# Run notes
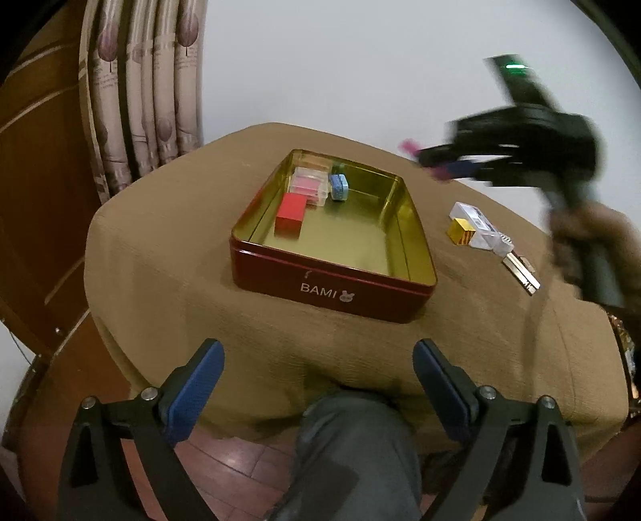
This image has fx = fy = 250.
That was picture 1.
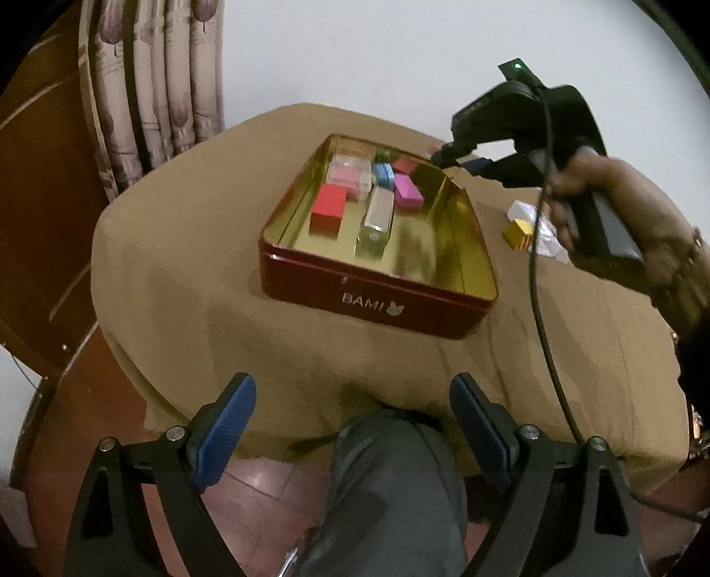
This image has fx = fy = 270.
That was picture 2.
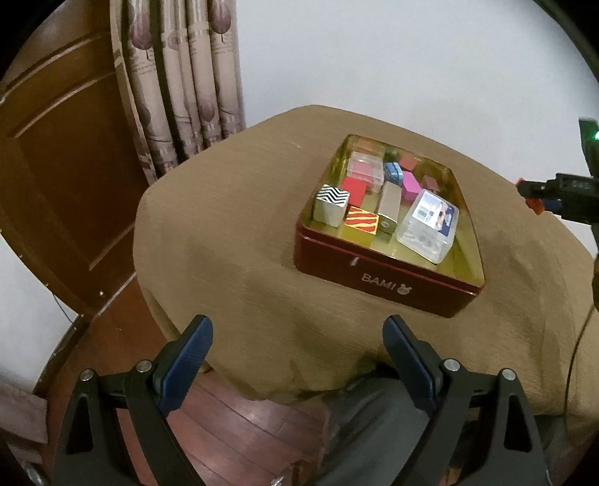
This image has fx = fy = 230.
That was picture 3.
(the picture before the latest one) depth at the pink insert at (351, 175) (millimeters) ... 303
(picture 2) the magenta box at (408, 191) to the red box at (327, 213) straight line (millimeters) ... 118
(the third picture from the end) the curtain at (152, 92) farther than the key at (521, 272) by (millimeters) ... 172
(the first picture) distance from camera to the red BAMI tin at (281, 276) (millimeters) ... 203
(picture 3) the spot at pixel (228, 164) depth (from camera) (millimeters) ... 352
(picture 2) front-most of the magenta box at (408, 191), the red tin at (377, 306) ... red tin
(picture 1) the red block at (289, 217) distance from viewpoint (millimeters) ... 278
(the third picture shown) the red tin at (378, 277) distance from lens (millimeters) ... 186
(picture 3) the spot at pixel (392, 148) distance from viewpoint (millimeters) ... 318
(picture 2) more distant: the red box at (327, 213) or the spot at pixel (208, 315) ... red box at (327, 213)
